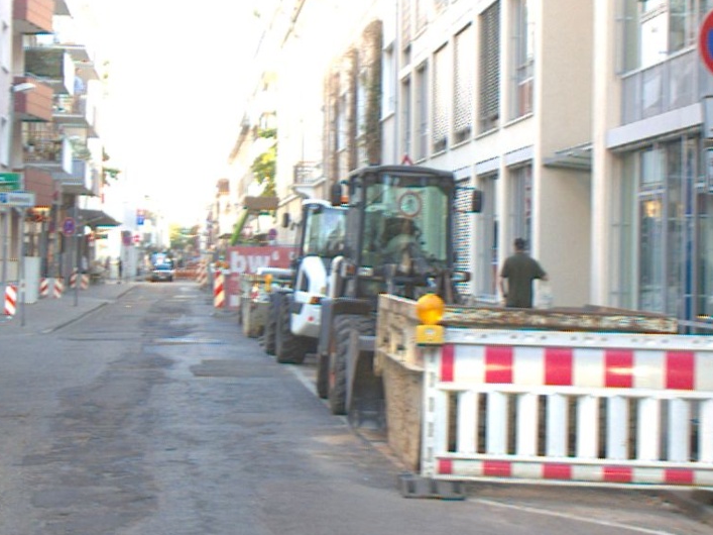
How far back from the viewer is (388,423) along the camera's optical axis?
15.4 m

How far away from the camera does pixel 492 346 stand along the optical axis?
36.3 feet

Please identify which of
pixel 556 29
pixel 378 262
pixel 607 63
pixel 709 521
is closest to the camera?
pixel 709 521

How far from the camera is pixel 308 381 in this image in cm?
2110

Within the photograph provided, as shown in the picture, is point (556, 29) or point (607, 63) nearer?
point (607, 63)

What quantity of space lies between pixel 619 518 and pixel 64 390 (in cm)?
1030

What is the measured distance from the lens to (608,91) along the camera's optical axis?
23575 mm

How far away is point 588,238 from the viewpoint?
1101 inches

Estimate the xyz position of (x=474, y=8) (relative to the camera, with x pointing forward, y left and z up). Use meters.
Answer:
(34.50, -2.48, 5.23)

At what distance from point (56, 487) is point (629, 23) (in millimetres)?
14858

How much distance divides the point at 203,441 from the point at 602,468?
3.86 meters

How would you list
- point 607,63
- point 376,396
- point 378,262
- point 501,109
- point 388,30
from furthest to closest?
1. point 388,30
2. point 501,109
3. point 607,63
4. point 378,262
5. point 376,396

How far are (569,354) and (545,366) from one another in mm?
183

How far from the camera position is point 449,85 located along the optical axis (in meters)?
38.2

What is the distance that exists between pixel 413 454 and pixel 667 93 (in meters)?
9.96

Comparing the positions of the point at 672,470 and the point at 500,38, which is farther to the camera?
the point at 500,38

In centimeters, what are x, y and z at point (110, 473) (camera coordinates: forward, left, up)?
(1137, 172, -138)

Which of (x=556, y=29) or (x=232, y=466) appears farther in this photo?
(x=556, y=29)

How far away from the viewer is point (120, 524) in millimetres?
9206

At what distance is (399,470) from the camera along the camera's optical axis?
38.7ft

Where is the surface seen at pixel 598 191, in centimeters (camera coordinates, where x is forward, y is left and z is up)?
(2402, -354, 106)

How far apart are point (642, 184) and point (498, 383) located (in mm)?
12001

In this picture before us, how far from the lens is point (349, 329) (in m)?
17.1
